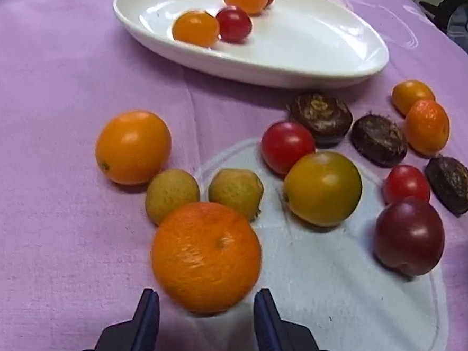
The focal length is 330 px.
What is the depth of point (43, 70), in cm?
21.8
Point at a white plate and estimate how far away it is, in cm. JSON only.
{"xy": [305, 43], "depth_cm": 27.0}
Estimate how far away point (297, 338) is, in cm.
8.9
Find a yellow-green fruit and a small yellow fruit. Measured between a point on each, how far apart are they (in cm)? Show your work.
Yellow-green fruit: pixel (237, 189), depth ≈ 14.9 cm
Small yellow fruit: pixel (323, 187), depth ≈ 14.5 cm
Difference across the image ≈ 4.0 cm
Depth difference = 14.9 − 14.5 = 0.4 cm
Total distance = √(difference across the image² + depth difference²) = √(4.0² + 0.4²) = 4.0 cm
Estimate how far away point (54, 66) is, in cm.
22.2
